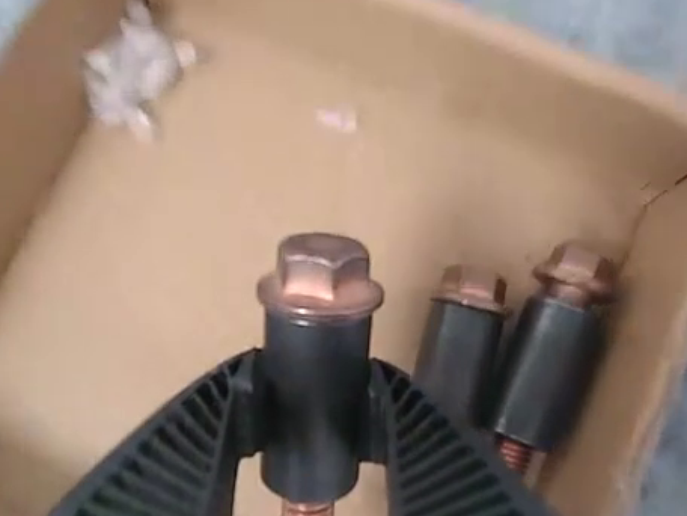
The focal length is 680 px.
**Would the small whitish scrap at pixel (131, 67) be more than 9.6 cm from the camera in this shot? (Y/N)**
Y

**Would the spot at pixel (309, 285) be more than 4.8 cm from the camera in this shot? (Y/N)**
Y

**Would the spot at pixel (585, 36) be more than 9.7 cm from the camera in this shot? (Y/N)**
Y

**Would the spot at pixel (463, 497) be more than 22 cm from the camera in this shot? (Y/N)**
N

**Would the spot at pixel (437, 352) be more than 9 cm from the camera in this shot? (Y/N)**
Y

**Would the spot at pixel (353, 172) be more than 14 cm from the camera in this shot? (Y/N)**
Y

